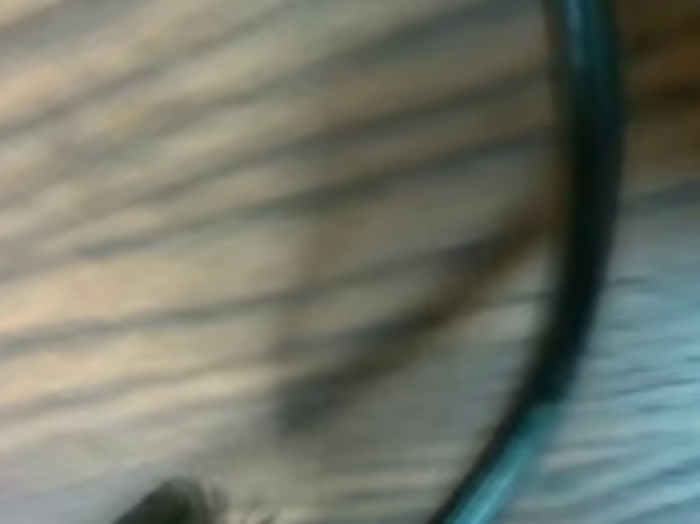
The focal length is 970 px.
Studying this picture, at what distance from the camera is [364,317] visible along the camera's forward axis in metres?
0.108

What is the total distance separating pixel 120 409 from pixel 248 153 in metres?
0.044

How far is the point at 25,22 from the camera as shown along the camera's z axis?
0.105 m

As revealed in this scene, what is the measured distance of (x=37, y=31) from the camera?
105mm

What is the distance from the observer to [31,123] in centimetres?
11.1

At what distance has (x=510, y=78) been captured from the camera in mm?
88

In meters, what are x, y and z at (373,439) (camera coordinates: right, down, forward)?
(0.003, 0.021, 0.117)

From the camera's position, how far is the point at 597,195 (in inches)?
3.55

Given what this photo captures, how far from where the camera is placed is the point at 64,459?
0.455ft

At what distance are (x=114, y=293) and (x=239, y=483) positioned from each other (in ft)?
0.097

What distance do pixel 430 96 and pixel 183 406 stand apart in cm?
5.5

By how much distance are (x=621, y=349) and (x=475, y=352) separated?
16 mm

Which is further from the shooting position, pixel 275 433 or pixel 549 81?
pixel 275 433

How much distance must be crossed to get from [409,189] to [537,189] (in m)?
0.013

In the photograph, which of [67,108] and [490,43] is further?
[67,108]

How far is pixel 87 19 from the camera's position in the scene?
0.102 m

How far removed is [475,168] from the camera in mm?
94

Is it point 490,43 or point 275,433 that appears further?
point 275,433

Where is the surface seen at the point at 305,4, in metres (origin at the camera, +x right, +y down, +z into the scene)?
(-0.004, -0.025, 0.092)

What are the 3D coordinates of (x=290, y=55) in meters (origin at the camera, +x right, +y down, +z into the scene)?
(-0.005, -0.020, 0.095)

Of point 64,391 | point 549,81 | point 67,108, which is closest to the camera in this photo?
point 549,81

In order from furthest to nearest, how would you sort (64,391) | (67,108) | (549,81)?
(64,391)
(67,108)
(549,81)

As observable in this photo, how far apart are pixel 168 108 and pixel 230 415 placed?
4.0cm
